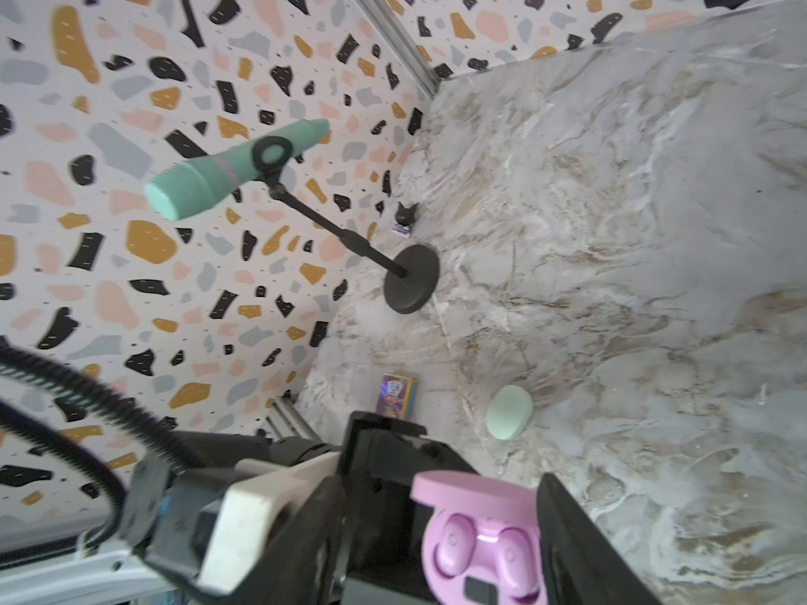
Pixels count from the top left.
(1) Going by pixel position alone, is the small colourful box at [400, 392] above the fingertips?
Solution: Yes.
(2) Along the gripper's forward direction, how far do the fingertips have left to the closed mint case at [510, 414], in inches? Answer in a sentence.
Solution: To be level with the closed mint case at [510, 414], the gripper must still advance 8.7 inches.
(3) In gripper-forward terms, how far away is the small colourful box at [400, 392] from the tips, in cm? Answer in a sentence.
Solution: The forward distance from the fingertips along the tool axis to the small colourful box at [400, 392] is 32.1 centimeters.
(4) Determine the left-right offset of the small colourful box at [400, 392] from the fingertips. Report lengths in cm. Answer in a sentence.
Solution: The lateral offset of the small colourful box at [400, 392] from the gripper fingertips is 5.1 centimeters to the left.
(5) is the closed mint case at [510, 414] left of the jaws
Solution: no
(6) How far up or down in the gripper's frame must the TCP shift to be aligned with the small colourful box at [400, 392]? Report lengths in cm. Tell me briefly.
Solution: It's 24.5 centimeters down in the gripper's frame.
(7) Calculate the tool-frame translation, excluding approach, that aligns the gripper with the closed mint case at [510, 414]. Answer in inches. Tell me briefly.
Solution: It's 3.3 inches to the right and 7.4 inches down.
